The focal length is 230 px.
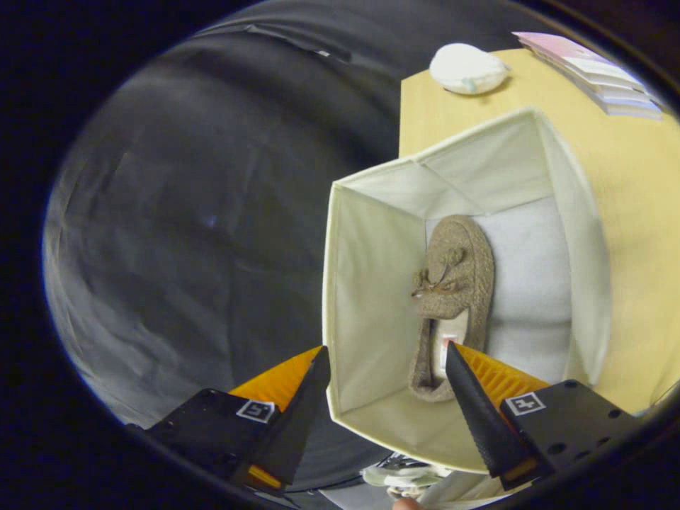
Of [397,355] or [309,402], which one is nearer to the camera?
[309,402]

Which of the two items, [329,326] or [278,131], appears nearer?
[329,326]

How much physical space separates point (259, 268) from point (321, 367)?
1.011ft

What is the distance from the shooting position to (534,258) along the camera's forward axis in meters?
0.186

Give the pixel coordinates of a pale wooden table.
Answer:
[645,234]

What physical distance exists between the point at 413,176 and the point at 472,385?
0.186 metres

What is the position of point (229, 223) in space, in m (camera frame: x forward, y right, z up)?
(0.363, -0.192, 0.062)

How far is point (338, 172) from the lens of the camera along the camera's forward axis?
1.603 ft

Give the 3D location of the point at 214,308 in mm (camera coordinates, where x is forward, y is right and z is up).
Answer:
(344, -217, -97)

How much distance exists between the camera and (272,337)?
40.6 cm

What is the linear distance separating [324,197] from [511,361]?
462mm

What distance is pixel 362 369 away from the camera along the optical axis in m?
0.215

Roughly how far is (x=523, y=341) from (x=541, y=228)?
14.8cm

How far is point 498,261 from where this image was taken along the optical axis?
8.79 inches

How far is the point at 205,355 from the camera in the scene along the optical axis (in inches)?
12.73

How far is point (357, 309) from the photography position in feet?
0.732

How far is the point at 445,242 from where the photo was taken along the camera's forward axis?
257 mm

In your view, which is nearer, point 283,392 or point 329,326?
point 283,392
